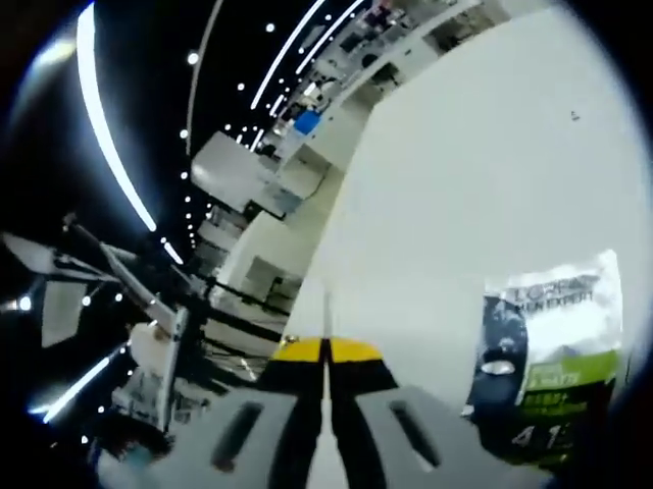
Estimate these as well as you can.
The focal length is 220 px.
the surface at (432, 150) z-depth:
26.4 centimeters
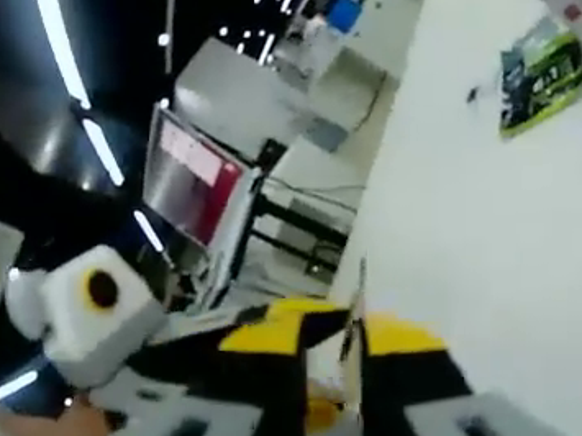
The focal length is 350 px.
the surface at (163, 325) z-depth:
19.6 centimeters
